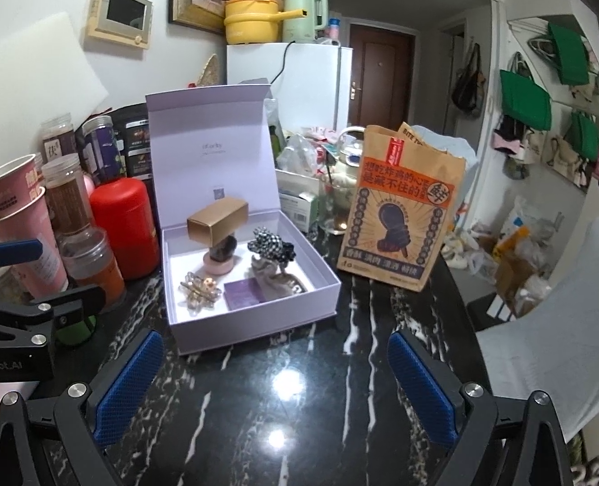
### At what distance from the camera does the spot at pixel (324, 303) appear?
37cm

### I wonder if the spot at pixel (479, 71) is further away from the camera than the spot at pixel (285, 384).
yes

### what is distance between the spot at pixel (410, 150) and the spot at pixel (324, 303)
24cm

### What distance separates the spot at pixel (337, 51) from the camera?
90cm

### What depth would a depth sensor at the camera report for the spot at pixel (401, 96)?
334cm

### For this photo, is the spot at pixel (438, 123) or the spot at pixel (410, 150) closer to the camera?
the spot at pixel (410, 150)

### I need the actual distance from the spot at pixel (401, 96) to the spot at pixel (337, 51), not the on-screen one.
306cm

